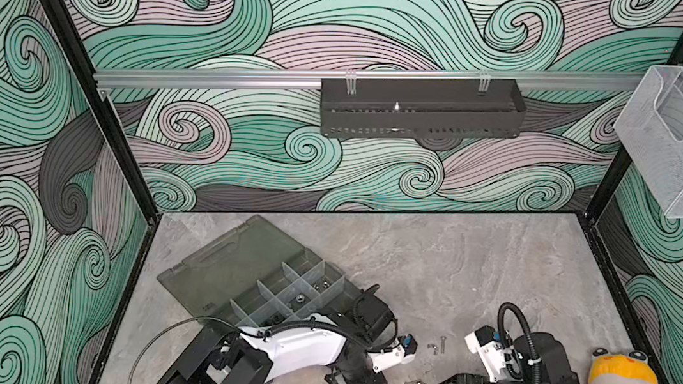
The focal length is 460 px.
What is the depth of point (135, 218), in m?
1.20
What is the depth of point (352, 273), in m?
1.11
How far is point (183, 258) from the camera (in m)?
1.14
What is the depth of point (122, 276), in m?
1.13
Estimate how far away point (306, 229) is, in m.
1.21
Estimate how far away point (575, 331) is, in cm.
101.6
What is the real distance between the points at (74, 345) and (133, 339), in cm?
10.8
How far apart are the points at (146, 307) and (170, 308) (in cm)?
5.5
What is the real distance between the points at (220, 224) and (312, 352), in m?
0.70
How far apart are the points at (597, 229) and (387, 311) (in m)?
0.79
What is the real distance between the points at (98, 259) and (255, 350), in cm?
69.6
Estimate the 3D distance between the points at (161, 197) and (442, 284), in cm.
76.9
